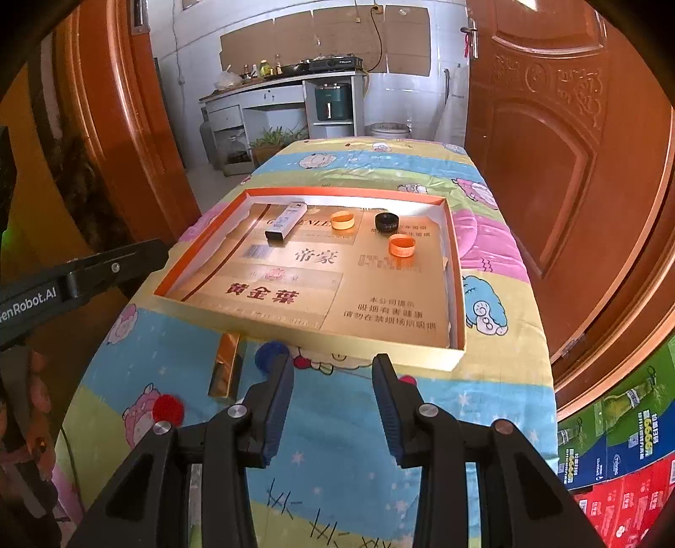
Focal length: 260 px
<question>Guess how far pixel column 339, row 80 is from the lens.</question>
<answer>roughly 133.3 cm</answer>
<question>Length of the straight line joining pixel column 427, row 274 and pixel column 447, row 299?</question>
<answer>roughly 3.8 cm</answer>
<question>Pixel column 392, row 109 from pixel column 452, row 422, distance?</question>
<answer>roughly 225.9 cm</answer>
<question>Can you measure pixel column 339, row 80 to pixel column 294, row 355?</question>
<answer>roughly 189.6 cm</answer>
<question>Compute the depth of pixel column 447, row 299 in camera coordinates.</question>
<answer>roughly 22.7 cm</answer>
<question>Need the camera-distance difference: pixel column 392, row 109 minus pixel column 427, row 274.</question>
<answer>roughly 141.2 cm</answer>
